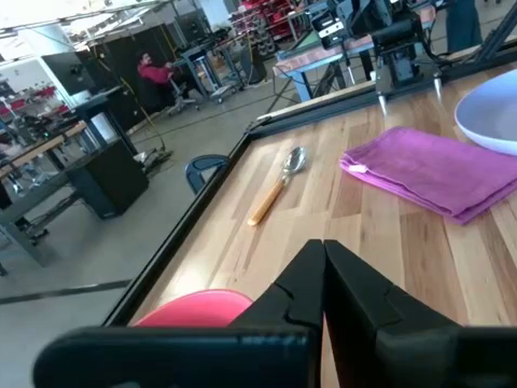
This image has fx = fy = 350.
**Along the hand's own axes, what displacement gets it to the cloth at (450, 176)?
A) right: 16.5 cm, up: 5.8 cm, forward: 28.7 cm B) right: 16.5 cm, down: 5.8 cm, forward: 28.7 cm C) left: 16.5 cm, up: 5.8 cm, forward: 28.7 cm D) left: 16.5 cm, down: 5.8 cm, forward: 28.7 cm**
B)

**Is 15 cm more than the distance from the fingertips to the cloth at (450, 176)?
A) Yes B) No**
B)

